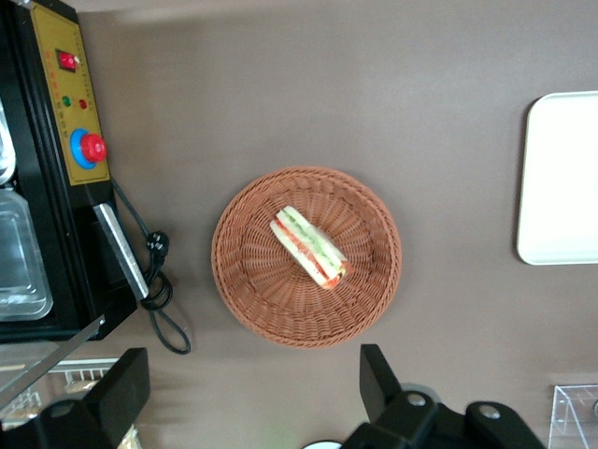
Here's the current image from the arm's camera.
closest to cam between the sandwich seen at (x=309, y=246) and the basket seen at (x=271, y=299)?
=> The sandwich.
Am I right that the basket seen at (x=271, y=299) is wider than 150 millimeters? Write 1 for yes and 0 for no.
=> 1
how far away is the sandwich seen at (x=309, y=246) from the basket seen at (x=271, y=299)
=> 15.6 centimeters.
